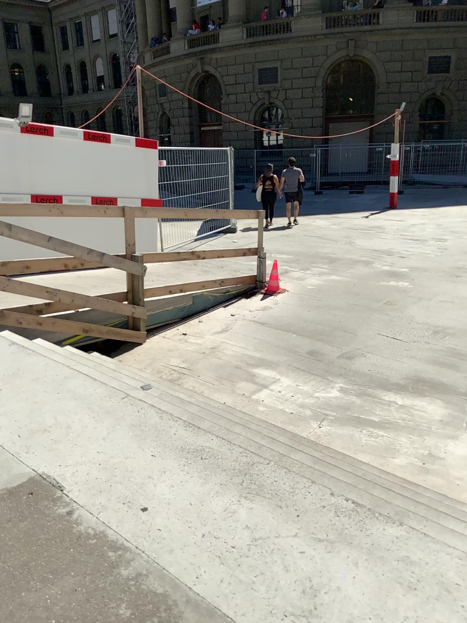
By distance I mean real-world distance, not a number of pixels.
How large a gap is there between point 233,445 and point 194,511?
475 millimetres

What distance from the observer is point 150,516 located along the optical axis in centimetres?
198

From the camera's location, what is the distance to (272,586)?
5.41 feet

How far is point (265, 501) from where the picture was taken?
2.02m

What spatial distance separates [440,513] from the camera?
85.5 inches

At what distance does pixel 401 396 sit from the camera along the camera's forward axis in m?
4.55

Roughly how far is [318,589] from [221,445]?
34.2 inches

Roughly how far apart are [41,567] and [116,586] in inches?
11.9

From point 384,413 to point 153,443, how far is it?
8.17 feet

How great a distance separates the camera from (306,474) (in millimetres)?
2574

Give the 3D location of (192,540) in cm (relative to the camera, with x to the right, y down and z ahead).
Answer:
(-15, 82, 185)

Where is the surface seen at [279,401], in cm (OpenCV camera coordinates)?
(41, 84, 473)

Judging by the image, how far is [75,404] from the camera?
2844 mm

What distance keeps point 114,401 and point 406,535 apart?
166 cm

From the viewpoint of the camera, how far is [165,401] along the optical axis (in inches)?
116

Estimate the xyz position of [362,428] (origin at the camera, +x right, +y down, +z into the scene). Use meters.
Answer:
(1.02, 0.94, 4.11)

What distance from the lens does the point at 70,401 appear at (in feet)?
9.43
